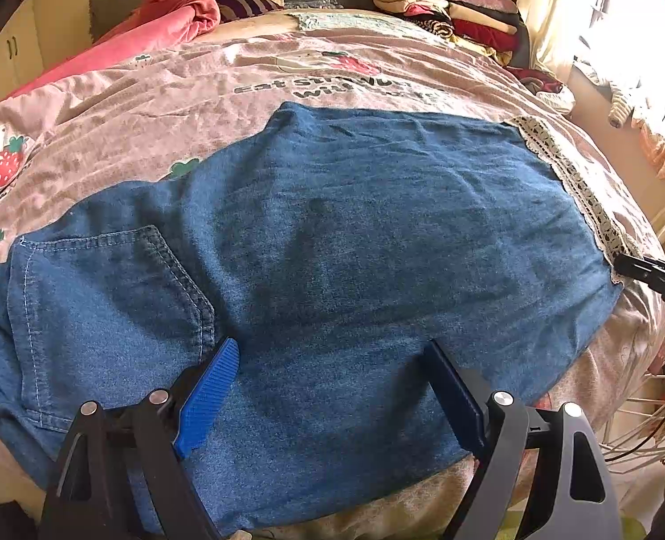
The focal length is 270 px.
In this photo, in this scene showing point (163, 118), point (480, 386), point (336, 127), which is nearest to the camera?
point (480, 386)

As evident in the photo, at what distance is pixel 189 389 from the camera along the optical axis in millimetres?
72

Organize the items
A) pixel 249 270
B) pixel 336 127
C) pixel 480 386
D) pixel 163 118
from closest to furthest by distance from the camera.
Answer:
pixel 480 386
pixel 249 270
pixel 336 127
pixel 163 118

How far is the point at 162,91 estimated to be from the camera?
0.229 meters

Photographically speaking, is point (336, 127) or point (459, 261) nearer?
point (459, 261)

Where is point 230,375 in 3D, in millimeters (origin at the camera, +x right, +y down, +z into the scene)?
(-39, 41, 95)

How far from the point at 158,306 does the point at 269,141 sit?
0.114 metres

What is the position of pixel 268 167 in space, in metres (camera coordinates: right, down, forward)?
(-0.035, -0.057, 0.142)

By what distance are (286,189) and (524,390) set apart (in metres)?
0.160

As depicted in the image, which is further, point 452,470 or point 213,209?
point 213,209

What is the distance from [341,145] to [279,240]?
8.2 cm

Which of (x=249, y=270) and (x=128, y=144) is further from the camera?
(x=128, y=144)

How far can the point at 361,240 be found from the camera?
125 millimetres

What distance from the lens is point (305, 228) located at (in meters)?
0.126

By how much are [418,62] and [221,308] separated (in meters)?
0.445

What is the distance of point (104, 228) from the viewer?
0.107m

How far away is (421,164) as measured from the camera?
155mm

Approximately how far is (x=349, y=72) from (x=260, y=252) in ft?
0.869

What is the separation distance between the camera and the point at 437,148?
17.2 cm

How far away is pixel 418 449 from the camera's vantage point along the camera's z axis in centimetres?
9.0

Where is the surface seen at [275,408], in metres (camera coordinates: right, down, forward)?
(-0.022, 0.053, 0.094)

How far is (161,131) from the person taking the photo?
7.44 inches

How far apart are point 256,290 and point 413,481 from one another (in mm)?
106
